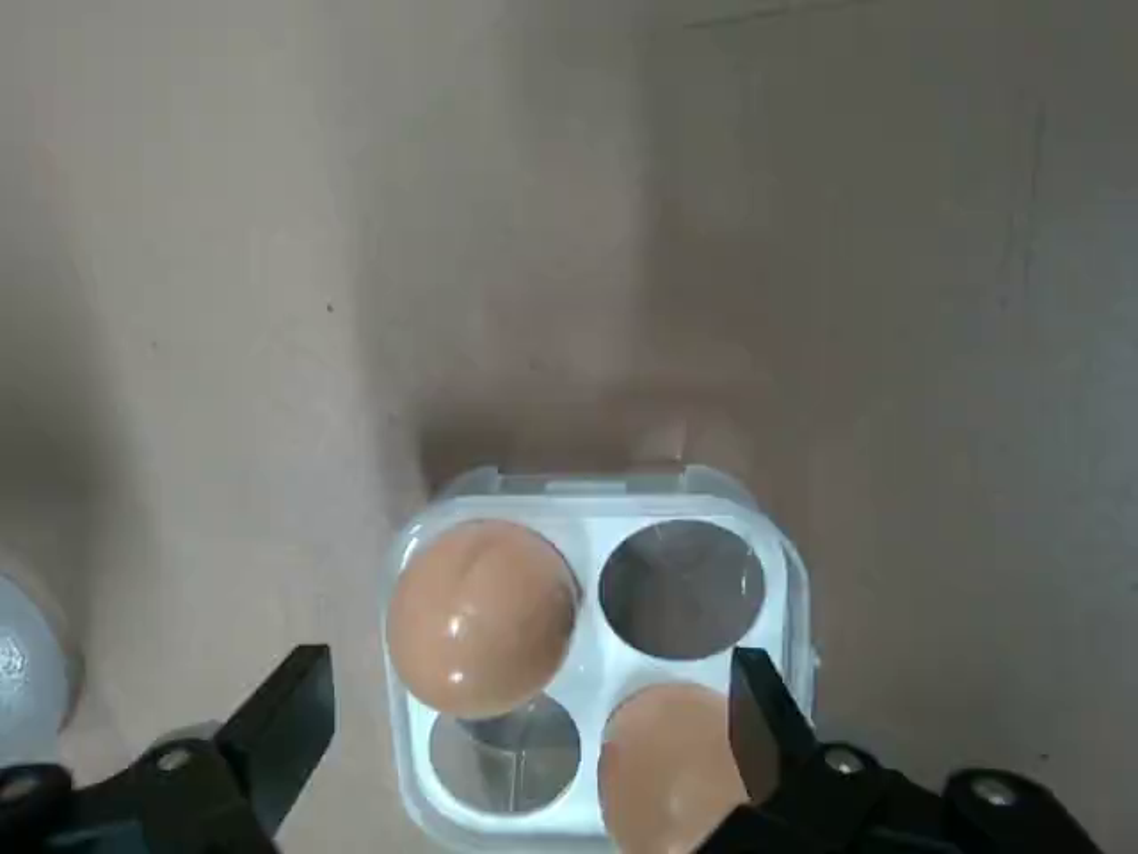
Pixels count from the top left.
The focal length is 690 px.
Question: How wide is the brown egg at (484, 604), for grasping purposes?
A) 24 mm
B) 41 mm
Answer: B)

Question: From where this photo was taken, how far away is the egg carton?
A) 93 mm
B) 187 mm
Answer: B)

